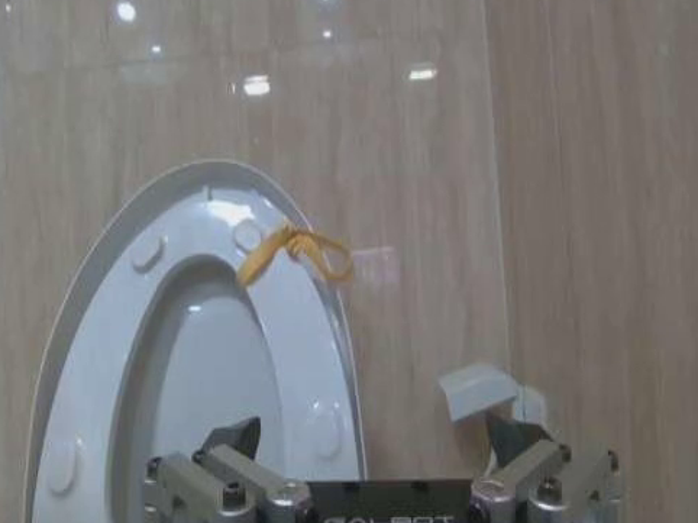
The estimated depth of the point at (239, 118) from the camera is 35.8 inches.
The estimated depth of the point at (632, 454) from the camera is 20.2 inches.
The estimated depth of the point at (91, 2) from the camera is 36.1 inches.
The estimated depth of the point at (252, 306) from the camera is 24.4 inches.
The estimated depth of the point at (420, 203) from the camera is 35.8 inches.
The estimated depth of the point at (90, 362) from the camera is 22.8 inches.
